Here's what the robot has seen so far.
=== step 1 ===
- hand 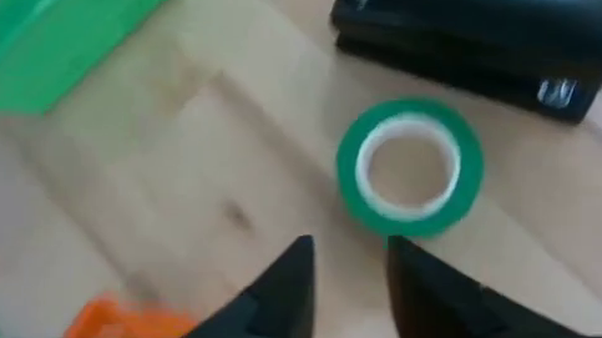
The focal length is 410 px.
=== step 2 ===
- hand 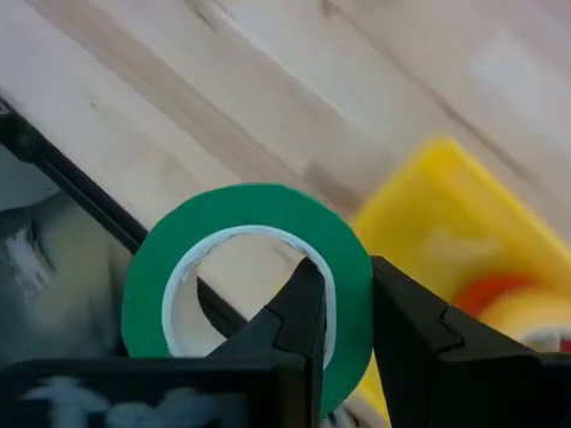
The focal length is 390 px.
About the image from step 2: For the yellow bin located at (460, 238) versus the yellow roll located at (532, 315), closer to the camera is the yellow roll.
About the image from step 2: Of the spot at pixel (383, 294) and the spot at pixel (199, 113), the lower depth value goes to the spot at pixel (383, 294).
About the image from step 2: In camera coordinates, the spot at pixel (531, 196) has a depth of 20.3cm.
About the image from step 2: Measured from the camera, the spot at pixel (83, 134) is 27.3cm away.
